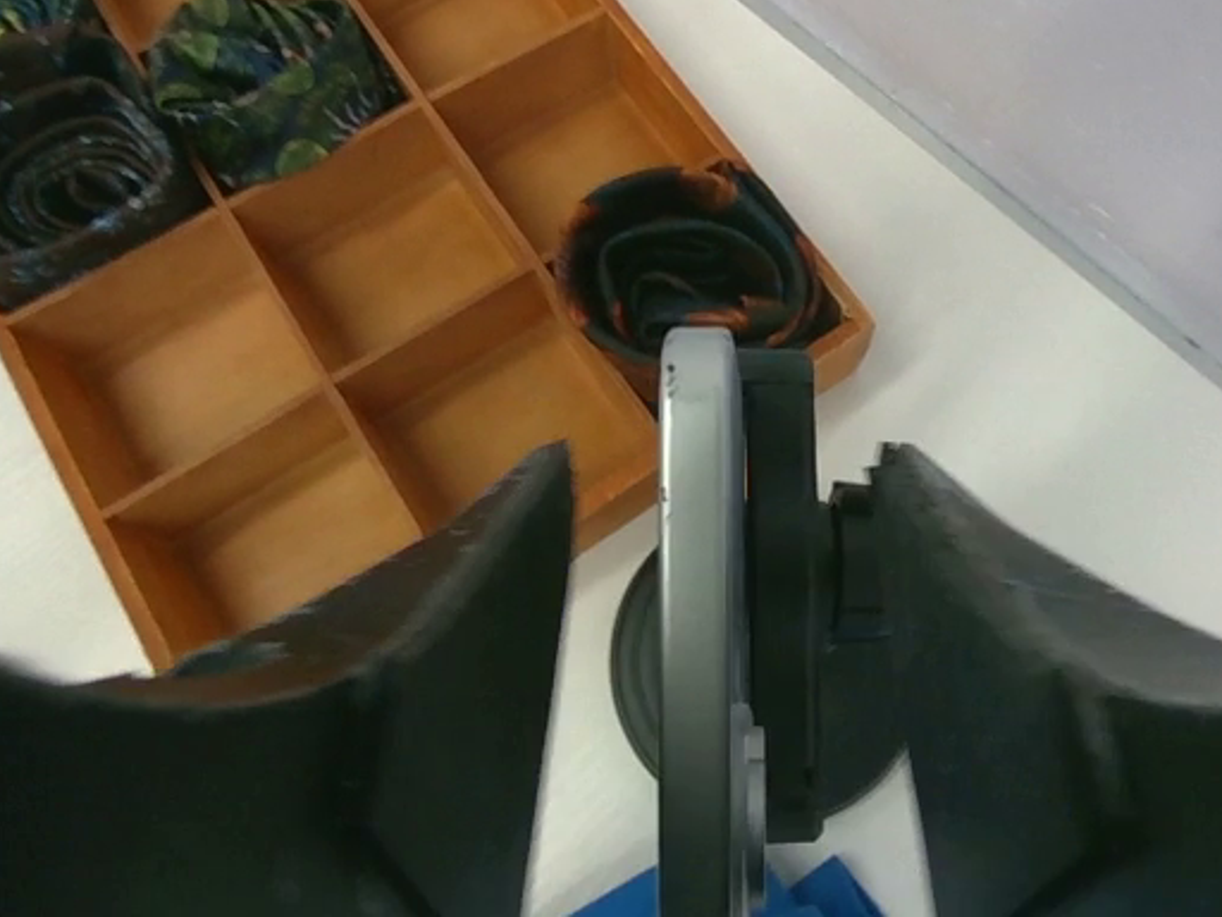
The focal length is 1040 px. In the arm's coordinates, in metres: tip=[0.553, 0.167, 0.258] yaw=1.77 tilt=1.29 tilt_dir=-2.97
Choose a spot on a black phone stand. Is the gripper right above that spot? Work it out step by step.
Black phone stand: at (784, 562)
Spot straight below the gripper: (684, 657)
Offset right in the image ≈ 0.007 m
Offset up in the image ≈ -0.014 m, ignoring height (the point only appears above the landing spot because of the viewpoint)
Image right, in the arm's axes = (cos(yaw), sin(yaw)) = (cos(1.77), sin(1.77)) = (-0.198, 0.980)
Image up, in the arm's axes = (-sin(yaw), cos(yaw)) = (-0.980, -0.198)
Move = offset right · image right + offset up · image up = 0.007 · (-0.198, 0.980) + (-0.014) · (-0.980, -0.198) = (0.012, 0.010) m
Goal = tip + move = (0.553, 0.167) + (0.012, 0.010) = (0.565, 0.177) m
Distance to move = √(0.012² + 0.010²) = 0.016 m
Lined up (within 0.02 m)? 0.016 < 0.02, so yes
